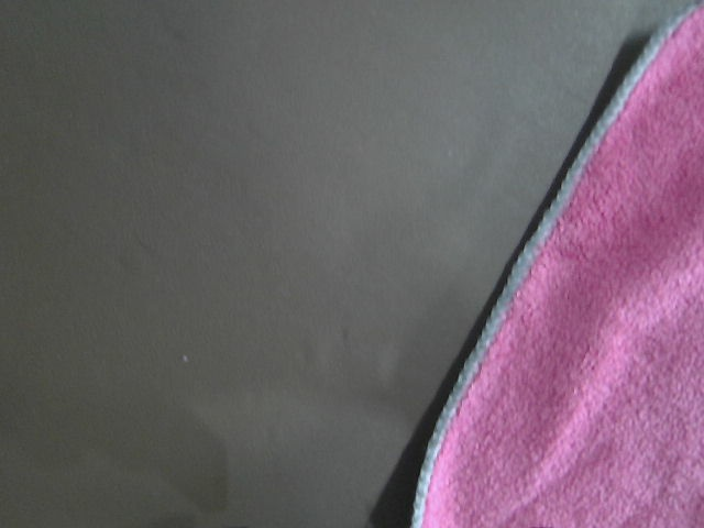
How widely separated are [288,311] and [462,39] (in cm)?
10.9

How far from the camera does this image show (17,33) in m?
0.150

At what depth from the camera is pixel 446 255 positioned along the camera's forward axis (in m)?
0.176

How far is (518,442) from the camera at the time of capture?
179mm

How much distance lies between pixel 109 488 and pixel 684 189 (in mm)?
222

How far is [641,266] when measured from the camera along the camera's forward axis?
0.603ft

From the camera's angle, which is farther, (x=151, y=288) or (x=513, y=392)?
(x=513, y=392)

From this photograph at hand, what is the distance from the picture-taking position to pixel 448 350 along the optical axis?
0.582 feet

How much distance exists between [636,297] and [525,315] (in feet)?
0.137

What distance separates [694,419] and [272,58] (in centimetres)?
20.1

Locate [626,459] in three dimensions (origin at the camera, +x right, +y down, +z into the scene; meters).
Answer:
(0.102, 0.071, 0.189)

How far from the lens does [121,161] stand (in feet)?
0.512

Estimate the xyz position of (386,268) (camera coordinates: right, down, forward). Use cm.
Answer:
(1.1, 0.1, 17.2)

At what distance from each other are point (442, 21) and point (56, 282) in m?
0.149

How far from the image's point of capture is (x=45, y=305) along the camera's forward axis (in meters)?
0.154

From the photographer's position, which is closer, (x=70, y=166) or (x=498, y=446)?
(x=70, y=166)

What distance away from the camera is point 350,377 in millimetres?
171

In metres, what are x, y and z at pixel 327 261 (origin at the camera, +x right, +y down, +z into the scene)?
(-0.008, -0.002, 0.169)

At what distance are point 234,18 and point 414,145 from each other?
0.070m

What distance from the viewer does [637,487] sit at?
0.191 meters

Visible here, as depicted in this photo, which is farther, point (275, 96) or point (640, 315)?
point (640, 315)
